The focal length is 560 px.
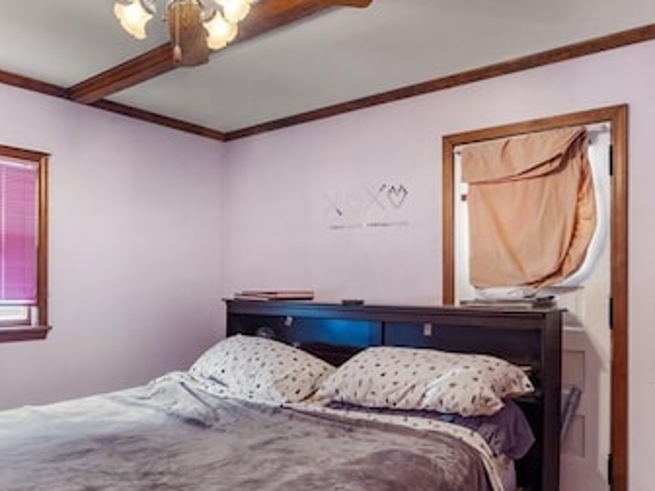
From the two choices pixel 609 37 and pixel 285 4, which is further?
pixel 609 37

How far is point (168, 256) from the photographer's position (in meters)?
3.95

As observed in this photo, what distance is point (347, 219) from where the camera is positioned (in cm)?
372

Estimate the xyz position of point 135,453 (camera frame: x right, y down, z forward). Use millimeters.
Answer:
(-664, 715, 1852)

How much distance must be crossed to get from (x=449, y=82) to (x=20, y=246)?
8.61 feet

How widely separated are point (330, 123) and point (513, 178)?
133cm

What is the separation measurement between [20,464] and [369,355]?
1563mm

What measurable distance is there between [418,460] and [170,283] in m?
2.59

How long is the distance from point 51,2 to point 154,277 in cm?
195

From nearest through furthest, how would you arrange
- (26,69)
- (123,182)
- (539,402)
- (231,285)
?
(539,402), (26,69), (123,182), (231,285)

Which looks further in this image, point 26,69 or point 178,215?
point 178,215

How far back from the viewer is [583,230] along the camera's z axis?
2.87 meters

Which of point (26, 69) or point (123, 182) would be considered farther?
point (123, 182)

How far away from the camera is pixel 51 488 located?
148 cm

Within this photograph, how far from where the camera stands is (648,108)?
2.75 m

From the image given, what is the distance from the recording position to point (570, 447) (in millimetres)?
2850

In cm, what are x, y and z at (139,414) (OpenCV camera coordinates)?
(-83, 74, 239)

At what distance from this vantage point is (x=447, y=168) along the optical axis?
3.29m

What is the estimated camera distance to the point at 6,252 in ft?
10.1

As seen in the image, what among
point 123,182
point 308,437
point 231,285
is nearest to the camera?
point 308,437

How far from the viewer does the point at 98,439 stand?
198 cm

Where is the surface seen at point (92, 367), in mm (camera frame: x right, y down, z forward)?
(-1490, 772, 3413)

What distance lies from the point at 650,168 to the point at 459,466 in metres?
1.72
